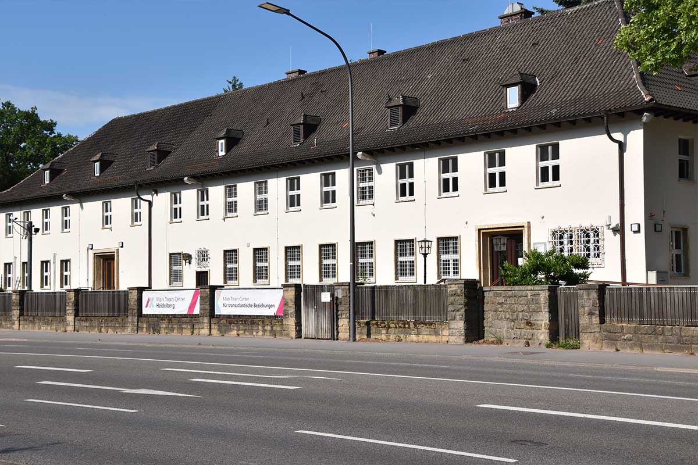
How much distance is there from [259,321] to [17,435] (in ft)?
70.4

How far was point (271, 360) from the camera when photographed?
21391 millimetres

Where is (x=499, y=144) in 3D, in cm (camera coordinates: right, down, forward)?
(537, -315, 3388)

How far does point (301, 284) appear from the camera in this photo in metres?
30.3

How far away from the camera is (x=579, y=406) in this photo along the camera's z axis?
1183 centimetres

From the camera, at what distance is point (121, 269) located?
163 feet

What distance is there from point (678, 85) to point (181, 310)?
19.2 metres

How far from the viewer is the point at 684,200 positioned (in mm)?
31484

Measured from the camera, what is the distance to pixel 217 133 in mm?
47375

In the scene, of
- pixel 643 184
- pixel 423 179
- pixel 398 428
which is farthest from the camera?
pixel 423 179

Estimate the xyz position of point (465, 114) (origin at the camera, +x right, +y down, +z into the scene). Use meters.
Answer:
(4.37, -4.46, 35.72)

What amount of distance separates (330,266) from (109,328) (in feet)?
30.8

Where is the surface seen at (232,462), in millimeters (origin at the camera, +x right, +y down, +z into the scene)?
(-1034, 2045, 8406)

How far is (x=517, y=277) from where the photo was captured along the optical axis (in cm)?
2672

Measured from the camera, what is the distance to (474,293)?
25.6 meters

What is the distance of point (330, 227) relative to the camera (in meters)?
39.8

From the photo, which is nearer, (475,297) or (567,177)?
(475,297)

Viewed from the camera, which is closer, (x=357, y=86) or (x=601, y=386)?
(x=601, y=386)

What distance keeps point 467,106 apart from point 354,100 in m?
7.52

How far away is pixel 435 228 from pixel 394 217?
219 cm

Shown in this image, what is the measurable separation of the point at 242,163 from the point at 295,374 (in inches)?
1062

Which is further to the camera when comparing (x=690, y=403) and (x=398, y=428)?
(x=690, y=403)

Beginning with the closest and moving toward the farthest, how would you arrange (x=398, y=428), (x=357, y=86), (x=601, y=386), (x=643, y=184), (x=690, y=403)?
(x=398, y=428) → (x=690, y=403) → (x=601, y=386) → (x=643, y=184) → (x=357, y=86)
